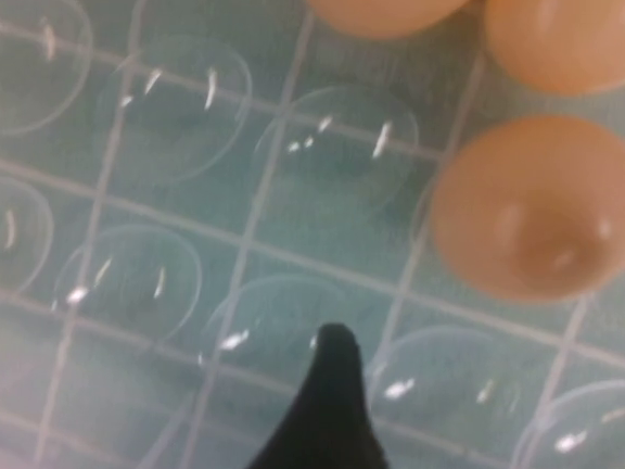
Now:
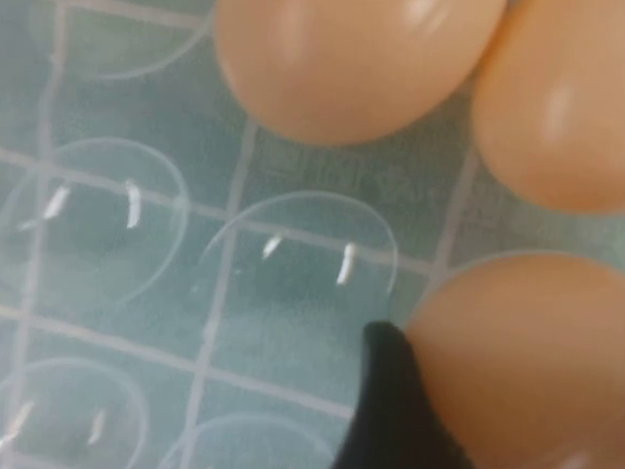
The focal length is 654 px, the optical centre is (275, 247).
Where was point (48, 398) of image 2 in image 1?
[114, 264]
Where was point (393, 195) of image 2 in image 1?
[418, 95]
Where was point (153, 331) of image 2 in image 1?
[209, 207]
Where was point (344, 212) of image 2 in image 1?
[377, 108]
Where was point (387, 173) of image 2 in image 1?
[414, 76]
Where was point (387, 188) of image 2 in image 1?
[414, 89]
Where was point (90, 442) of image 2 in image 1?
[146, 303]
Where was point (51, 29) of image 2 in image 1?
out of view
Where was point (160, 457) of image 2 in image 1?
[205, 317]
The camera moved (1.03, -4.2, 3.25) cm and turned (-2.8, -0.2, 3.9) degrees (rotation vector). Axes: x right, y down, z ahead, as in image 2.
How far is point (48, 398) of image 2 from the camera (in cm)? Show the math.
Match in image 1: (114, 264)
Lens distortion: small
With the camera's turn undone = (114, 264) rotated by (2.8, 0.2, -3.9) degrees = (117, 243)
Disparity in y = 243 - 398 = -155 px
Pixels from centre = 243 - 247 = -4 px
Depth = (focal length * move down - pixels from centre * move ahead) / disparity = (654 * (-4.2) - (-4) * 3.25) / (-155) = (-2746.8 - (-13)) / (-155) = -2733.8 / (-155) = 17.6 cm
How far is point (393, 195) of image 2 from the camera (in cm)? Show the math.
Match in image 1: (418, 95)
Lens distortion: small
With the camera's turn undone = (418, 95) rotated by (2.8, 0.2, -3.9) degrees = (410, 51)
Disparity in y = 51 - 195 = -144 px
Pixels from centre = 51 - 247 = -196 px
Depth = (focal length * move down - pixels from centre * move ahead) / disparity = (654 * (-4.2) - (-196) * 3.25) / (-144) = (-2746.8 - (-637)) / (-144) = -2109.8 / (-144) = 14.7 cm
